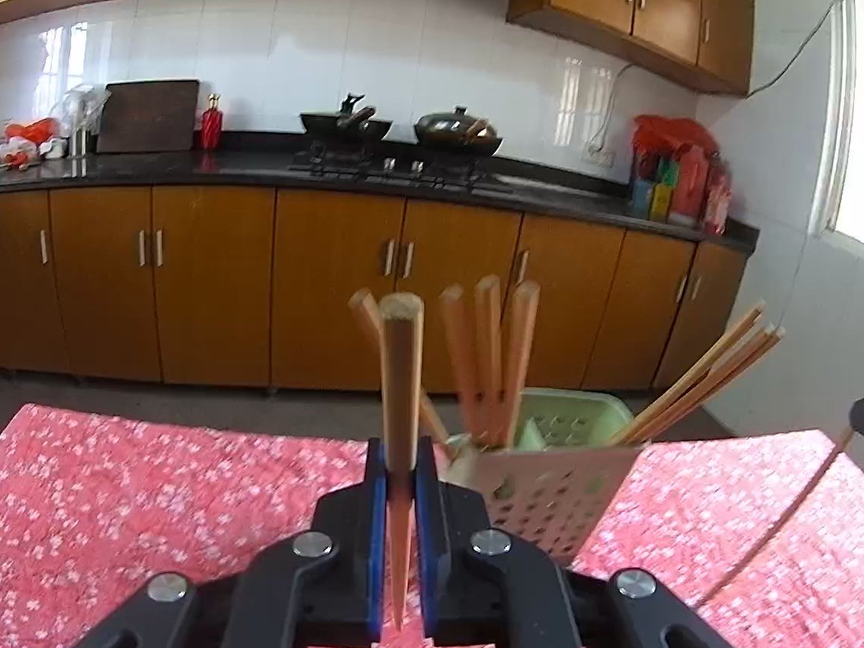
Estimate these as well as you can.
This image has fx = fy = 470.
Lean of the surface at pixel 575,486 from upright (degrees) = 4 deg
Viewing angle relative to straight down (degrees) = 67 deg
